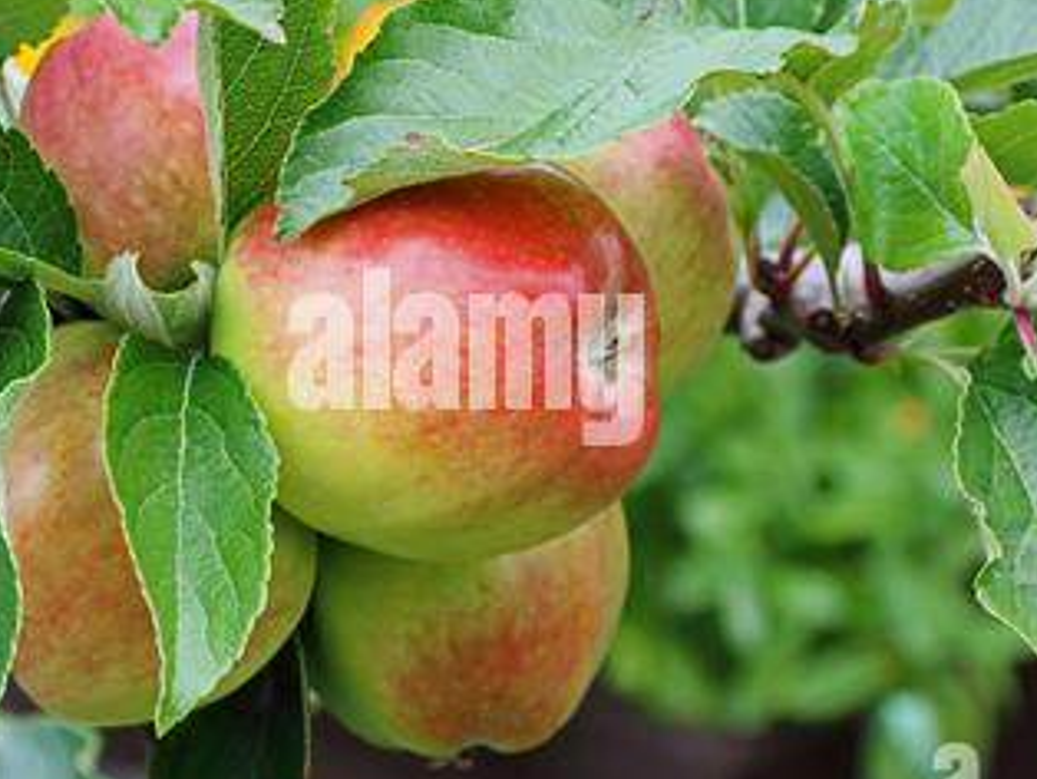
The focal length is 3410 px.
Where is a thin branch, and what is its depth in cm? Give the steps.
Pixel: (860, 308)
Edge pixels: (731, 328), (1005, 285)
Size in the image = sqrt((1005 - 731)**2 + (328 - 285)**2) = 277 px
Physical size ~ 5.1 cm
Depth = focal length * physical size / size in the image = 3410 * 5.1 / 277 = 62.8 cm
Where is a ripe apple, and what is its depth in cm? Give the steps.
Pixel: (447, 364)
Edge pixels: (219, 348), (652, 371)
Size in the image = sqrt((652 - 219)**2 + (371 - 348)**2) = 434 px
Physical size ~ 6.8 cm
Depth = focal length * physical size / size in the image = 3410 * 6.8 / 434 = 53.4 cm
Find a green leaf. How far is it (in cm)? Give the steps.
Pixel: (513, 77)
Edge pixels: (295, 150), (843, 37)
Size in the image = sqrt((843 - 295)**2 + (150 - 37)**2) = 560 px
Physical size ~ 8.7 cm
Depth = focal length * physical size / size in the image = 3410 * 8.7 / 560 = 53.0 cm
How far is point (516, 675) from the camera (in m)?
0.618
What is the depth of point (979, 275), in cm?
58.5
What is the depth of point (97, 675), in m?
0.577
